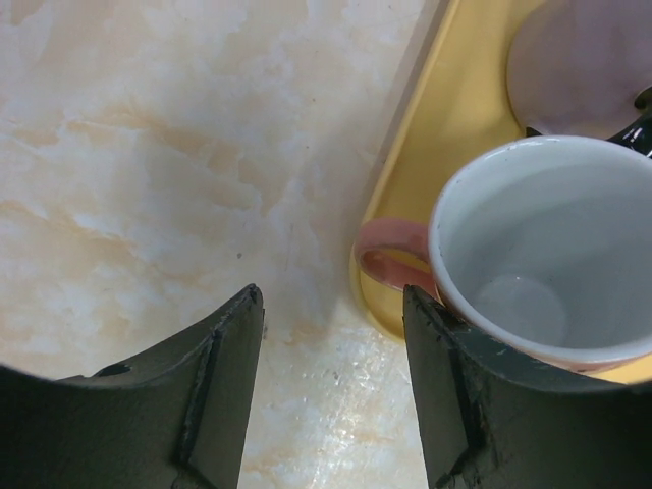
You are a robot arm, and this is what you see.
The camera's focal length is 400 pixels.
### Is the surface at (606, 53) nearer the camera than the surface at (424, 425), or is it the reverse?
The surface at (424, 425).

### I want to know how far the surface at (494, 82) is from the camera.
19.1 centimeters, roughly.

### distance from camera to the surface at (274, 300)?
Depth: 16.9 centimeters.

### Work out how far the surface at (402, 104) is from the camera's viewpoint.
It's 18.2 centimeters away.

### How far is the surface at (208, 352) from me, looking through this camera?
I'd estimate 8.7 centimeters.

